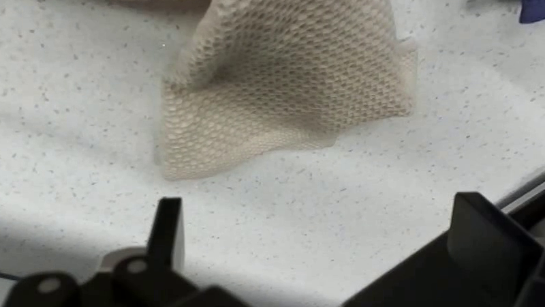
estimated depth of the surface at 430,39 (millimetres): 306
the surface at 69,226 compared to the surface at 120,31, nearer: surface at 120,31
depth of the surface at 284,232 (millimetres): 411
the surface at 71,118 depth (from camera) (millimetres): 295
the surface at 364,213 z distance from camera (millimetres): 413
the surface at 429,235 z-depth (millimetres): 453
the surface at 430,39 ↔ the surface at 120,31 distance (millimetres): 178
